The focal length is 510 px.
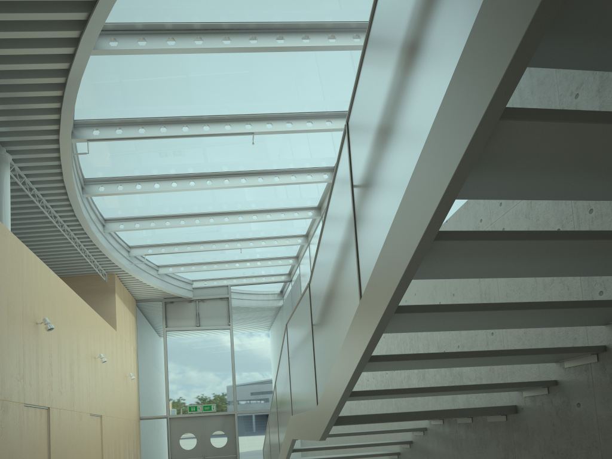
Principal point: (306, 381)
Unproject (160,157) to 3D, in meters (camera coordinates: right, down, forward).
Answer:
(-2.32, -3.57, 8.10)

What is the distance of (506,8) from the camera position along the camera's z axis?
1.19 meters

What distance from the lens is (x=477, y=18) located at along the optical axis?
4.33ft

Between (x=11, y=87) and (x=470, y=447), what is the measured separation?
19.9ft

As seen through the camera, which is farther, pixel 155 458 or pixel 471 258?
pixel 155 458

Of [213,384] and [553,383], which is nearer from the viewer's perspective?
[553,383]

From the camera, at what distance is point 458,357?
2870 mm

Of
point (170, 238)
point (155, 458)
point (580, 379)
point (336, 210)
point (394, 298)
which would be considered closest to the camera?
point (394, 298)

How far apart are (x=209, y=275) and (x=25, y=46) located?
10.3 metres

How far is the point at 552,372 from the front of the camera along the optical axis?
3.53 m

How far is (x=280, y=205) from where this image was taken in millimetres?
10649

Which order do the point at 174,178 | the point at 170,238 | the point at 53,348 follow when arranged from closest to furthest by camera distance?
the point at 53,348, the point at 174,178, the point at 170,238

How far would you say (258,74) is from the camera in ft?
21.1

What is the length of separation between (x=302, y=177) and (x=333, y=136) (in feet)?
3.87

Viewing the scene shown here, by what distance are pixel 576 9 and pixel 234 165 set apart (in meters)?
8.18

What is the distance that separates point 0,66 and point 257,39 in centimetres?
267

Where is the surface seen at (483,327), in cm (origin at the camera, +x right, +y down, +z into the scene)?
(99, -30, 284)

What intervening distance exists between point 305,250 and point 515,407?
9.99m

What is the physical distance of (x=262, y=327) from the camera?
51.6ft

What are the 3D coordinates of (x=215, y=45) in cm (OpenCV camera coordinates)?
(-100, -370, 558)

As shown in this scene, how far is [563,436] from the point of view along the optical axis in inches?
136

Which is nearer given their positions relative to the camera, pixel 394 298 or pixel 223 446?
pixel 394 298

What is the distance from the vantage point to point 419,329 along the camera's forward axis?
9.06 feet
